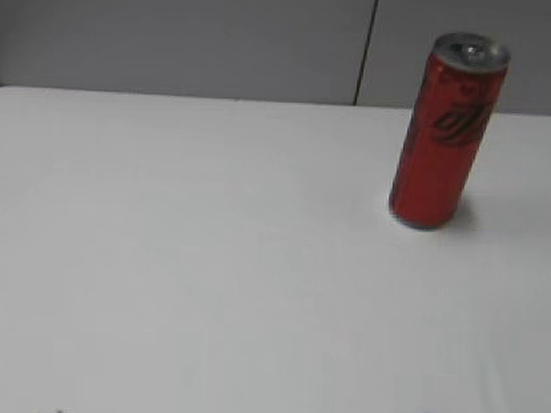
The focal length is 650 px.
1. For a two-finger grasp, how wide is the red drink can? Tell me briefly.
The red drink can: about 0.053 metres.
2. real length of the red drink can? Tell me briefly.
Maybe 0.148 metres.
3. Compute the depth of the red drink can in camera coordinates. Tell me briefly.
Roughly 0.476 metres.
